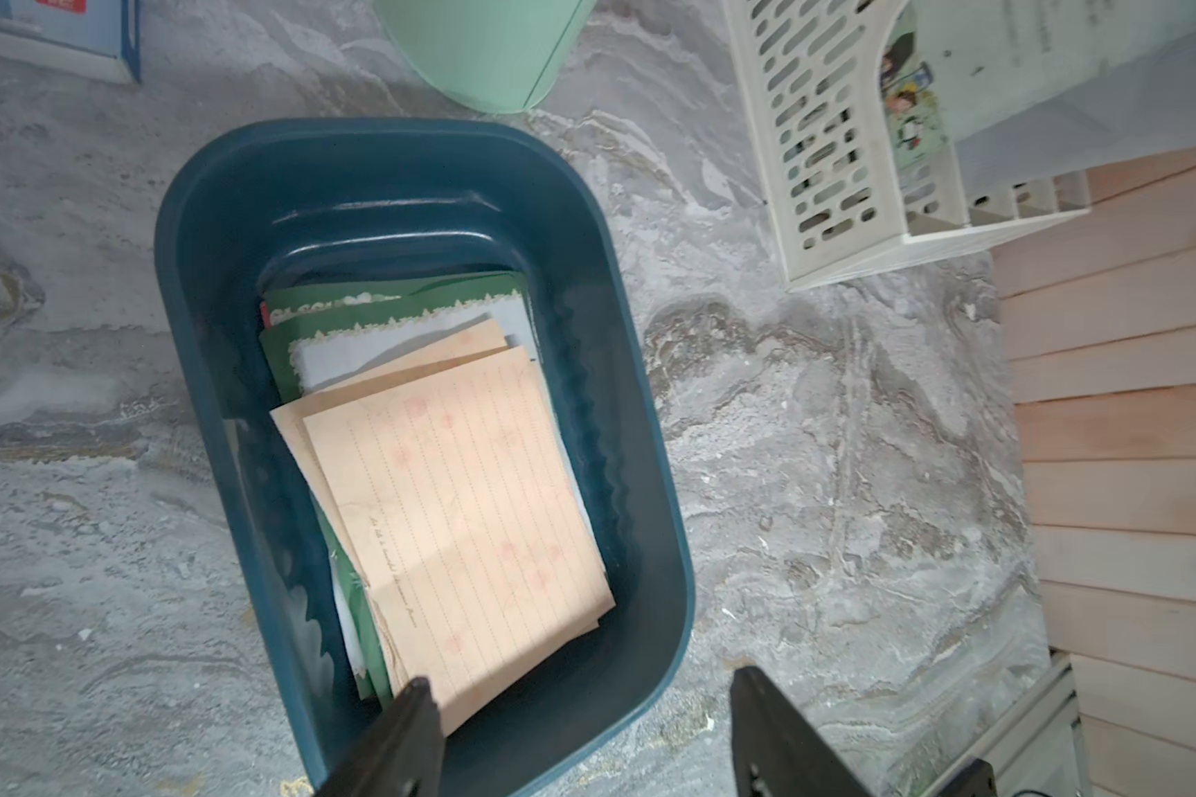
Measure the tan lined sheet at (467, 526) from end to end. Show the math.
True span ~ 14.6 cm
Endpoints: (414, 380), (521, 675)
Apparent span = sqrt((521 - 414)**2 + (675 - 380)**2) = 314 px
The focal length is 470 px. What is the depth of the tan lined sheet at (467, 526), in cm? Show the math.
Distance from the camera = focal length * true span / apparent span = 470 * 14.6 / 314 = 21.9 cm
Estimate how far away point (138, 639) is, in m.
0.18
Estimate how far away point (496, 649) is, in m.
0.23
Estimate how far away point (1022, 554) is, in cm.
50.5
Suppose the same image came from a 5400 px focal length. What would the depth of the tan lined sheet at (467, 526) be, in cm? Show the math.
Distance from the camera = focal length * true span / apparent span = 5400 * 14.6 / 314 = 251.1 cm
